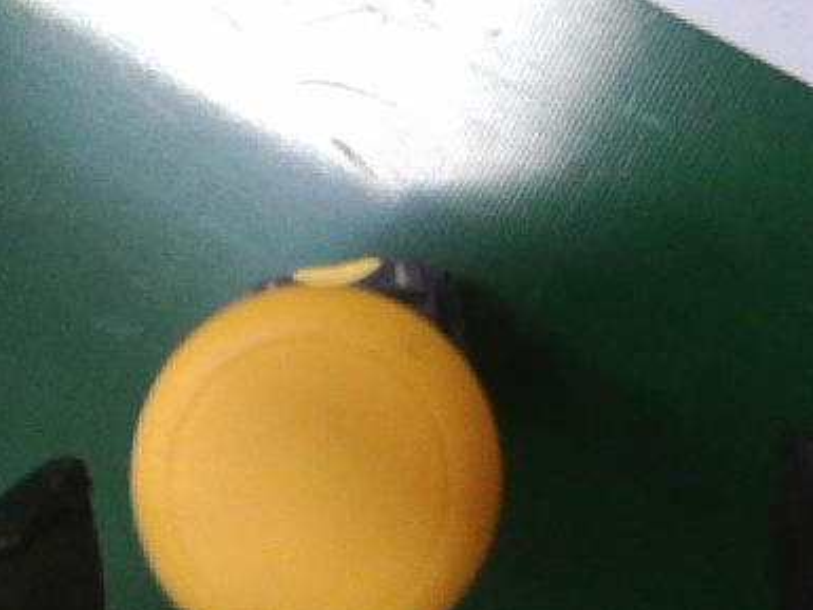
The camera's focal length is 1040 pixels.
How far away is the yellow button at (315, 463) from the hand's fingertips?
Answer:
Roughly 2.8 centimetres.
